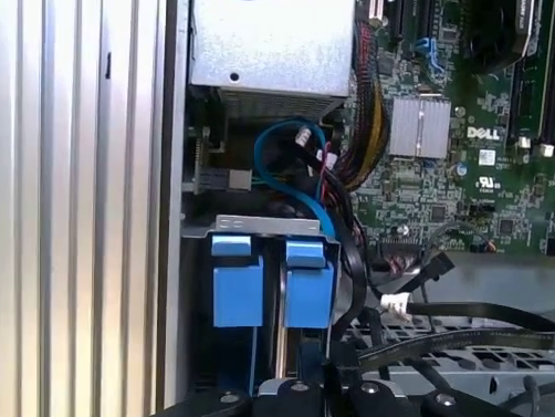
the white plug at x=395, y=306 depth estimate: 31 centimetres
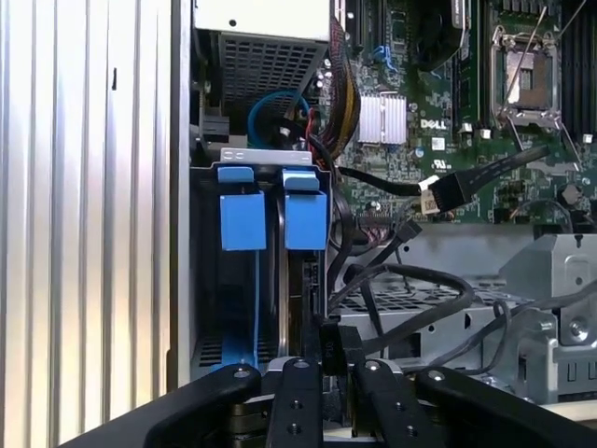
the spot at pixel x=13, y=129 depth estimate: 29 centimetres
